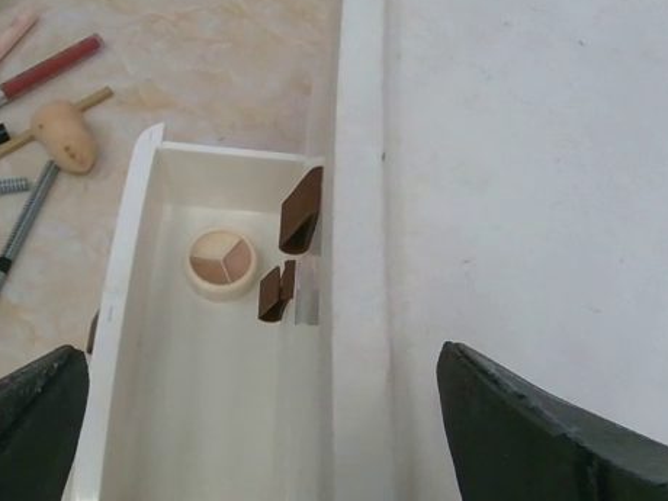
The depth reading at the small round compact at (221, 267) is 42.5 centimeters.
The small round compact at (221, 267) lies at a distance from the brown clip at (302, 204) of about 19.4 centimeters.
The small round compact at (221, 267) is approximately 4.7 centimeters in width.
